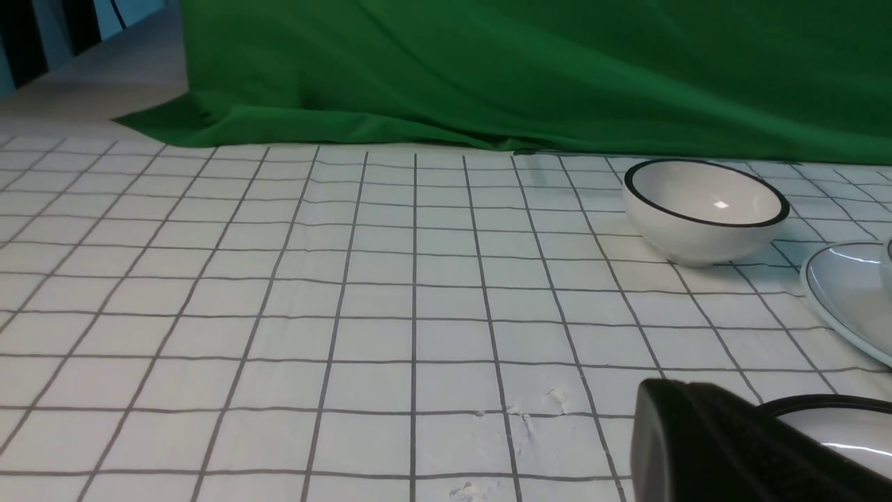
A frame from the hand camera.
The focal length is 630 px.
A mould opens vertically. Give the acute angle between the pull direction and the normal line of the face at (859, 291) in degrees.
about 8°
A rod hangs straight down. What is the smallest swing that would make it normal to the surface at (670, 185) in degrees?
about 51°
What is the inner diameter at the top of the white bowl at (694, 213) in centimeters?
about 10.3 cm
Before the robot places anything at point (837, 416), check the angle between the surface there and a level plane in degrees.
about 58°
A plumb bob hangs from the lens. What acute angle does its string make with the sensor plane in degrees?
about 31°
